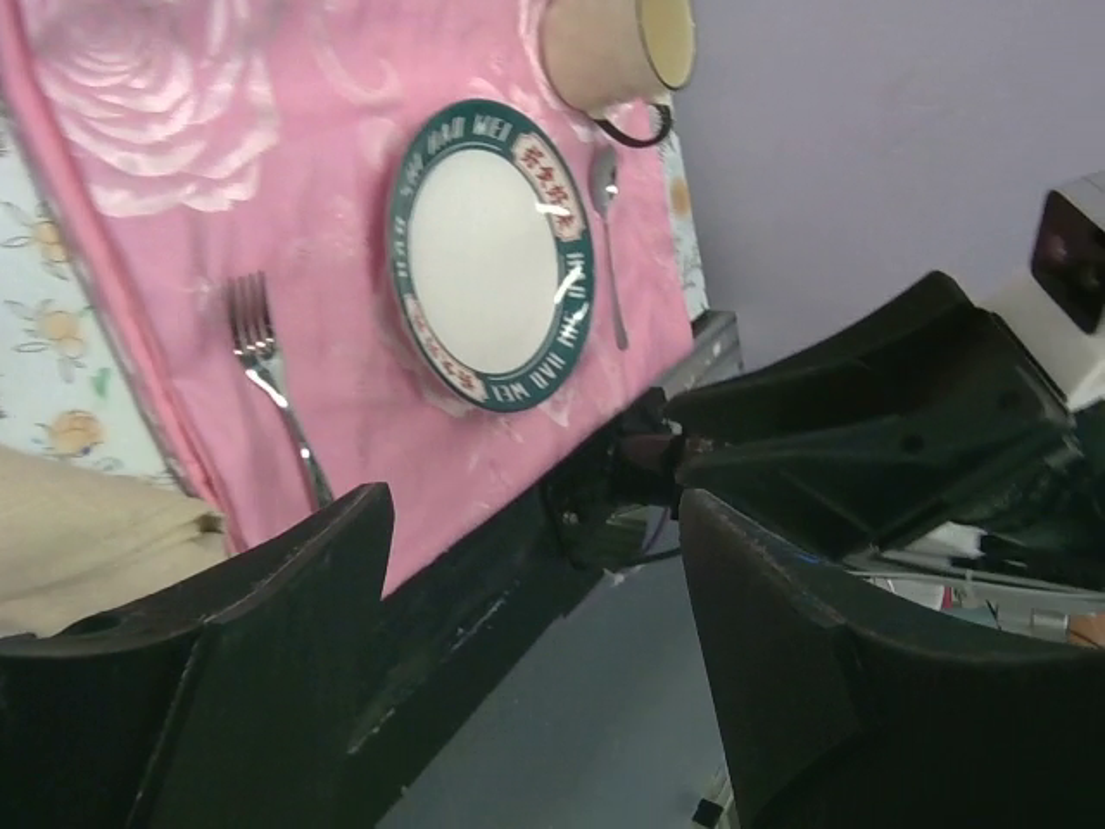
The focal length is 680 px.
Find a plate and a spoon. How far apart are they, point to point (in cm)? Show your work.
Plate: at (489, 232), depth ≈ 45.5 cm
Spoon: at (605, 164), depth ≈ 55.3 cm
Difference in the image plane ≈ 12.0 cm
Depth difference = 55.3 − 45.5 = 9.8 cm
Distance = √(difference in the image plane² + depth difference²) = √(12.0² + 9.8²) = 15.5 cm
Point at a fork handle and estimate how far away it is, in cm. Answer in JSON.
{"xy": [259, 375], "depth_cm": 33.3}
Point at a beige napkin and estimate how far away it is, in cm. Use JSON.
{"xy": [94, 543], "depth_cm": 24.9}
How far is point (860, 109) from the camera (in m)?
0.607
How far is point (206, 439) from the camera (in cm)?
30.6
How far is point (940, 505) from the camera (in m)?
0.249
